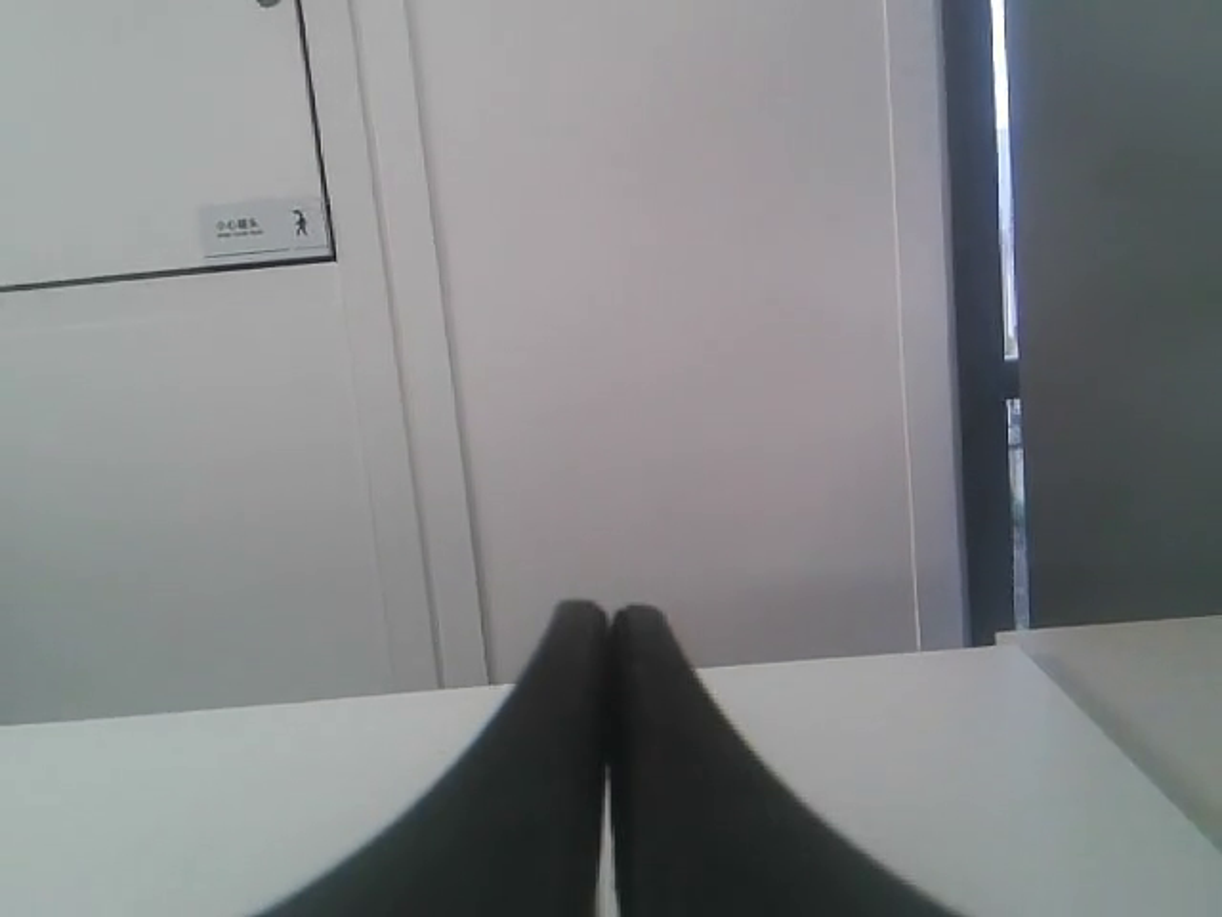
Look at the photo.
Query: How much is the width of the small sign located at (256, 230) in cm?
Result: 6.5 cm.
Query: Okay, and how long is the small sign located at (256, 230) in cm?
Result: 14.5 cm.
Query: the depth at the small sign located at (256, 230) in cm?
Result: 106.9 cm.
